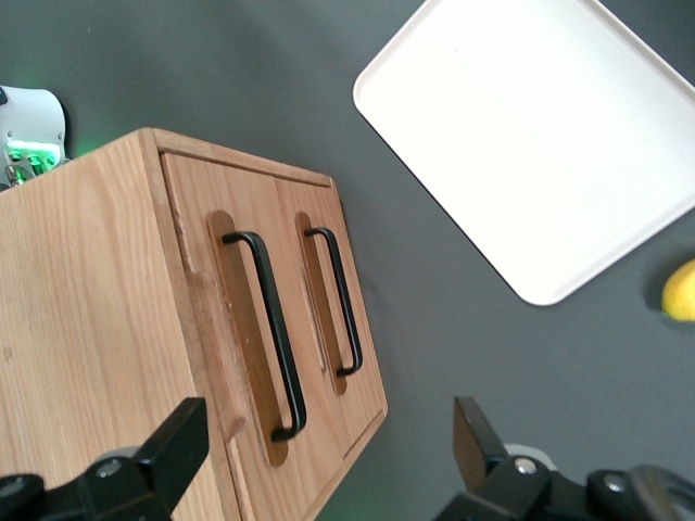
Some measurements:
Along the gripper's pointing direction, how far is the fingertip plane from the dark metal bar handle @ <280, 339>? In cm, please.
17.3
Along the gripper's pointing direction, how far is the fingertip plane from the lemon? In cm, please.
26.8
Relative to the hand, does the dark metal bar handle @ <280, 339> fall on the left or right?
left
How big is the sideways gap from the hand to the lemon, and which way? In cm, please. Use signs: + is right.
33.9
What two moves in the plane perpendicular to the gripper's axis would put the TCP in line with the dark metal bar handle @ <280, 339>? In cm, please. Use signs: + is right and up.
-4.8, -3.1
